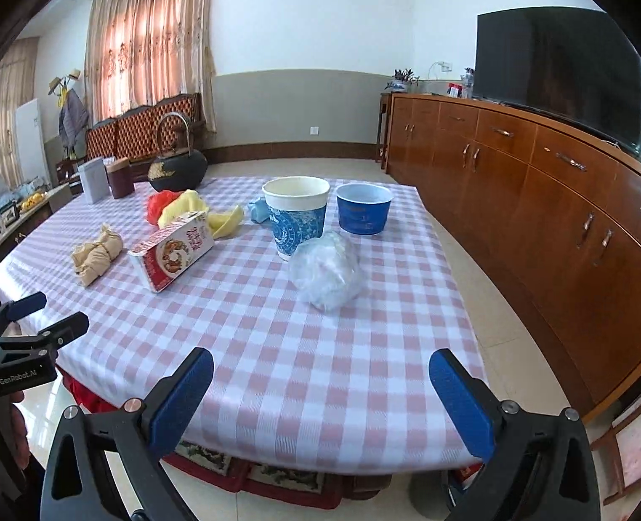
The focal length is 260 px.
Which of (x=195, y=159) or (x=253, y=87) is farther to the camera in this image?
(x=253, y=87)

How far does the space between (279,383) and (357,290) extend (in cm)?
10.2

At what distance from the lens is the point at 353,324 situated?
223 millimetres

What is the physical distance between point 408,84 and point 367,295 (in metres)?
2.579

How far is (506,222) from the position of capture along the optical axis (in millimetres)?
874

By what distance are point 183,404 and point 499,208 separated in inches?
47.47

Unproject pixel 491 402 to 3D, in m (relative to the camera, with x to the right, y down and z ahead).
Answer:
(0.057, 0.046, 0.062)

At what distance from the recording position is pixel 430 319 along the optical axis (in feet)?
0.744

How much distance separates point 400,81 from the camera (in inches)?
77.09

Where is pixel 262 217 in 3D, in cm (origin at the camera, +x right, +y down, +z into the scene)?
(-8.5, -6.3, 37.0)

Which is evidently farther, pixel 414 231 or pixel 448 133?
pixel 448 133

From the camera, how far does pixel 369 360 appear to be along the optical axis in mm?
190

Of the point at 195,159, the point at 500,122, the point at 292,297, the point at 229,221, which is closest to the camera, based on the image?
the point at 292,297

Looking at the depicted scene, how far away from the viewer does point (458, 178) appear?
1196mm

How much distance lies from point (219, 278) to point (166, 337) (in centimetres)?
9.2

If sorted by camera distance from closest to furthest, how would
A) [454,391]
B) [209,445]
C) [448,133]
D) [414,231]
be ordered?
1. [454,391]
2. [209,445]
3. [414,231]
4. [448,133]

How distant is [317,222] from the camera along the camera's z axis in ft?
0.899

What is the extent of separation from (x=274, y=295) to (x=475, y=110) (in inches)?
51.47

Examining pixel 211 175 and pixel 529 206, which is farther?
pixel 211 175

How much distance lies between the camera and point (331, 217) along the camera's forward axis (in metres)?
0.399

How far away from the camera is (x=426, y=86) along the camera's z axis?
1874 millimetres

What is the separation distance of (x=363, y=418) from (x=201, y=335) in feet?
0.498

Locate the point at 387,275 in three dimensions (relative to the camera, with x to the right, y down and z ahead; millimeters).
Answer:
(75, 16, 282)
